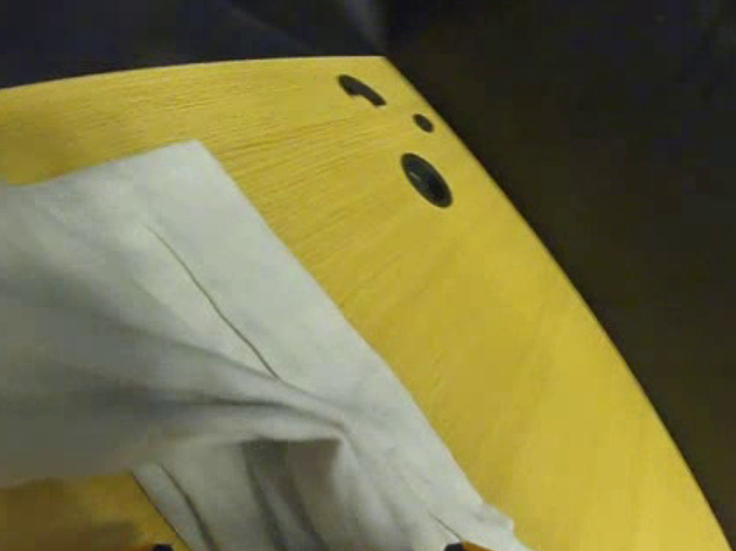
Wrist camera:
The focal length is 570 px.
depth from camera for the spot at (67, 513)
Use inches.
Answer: 5.2 inches.
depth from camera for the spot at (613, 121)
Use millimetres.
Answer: 433 millimetres.
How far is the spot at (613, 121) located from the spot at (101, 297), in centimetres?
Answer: 42.8 centimetres.
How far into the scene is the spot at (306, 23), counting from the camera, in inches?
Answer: 20.8 inches.
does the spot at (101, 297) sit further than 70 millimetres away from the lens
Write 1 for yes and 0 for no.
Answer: 1
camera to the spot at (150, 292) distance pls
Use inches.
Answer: 7.5 inches.
